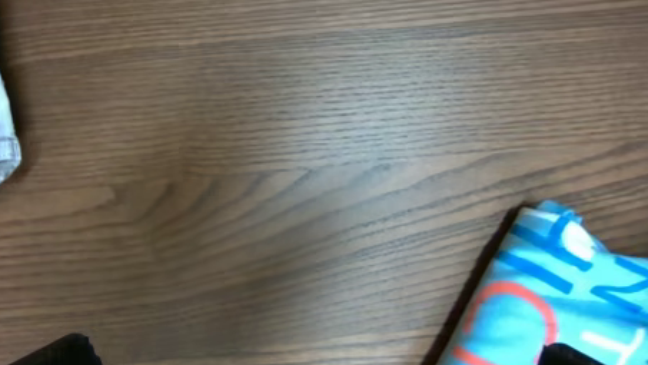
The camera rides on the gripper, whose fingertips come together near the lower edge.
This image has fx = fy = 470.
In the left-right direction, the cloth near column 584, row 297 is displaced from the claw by 17.0 cm right.
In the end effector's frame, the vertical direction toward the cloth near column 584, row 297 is down.
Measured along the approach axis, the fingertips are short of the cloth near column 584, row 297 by 16.4 cm.
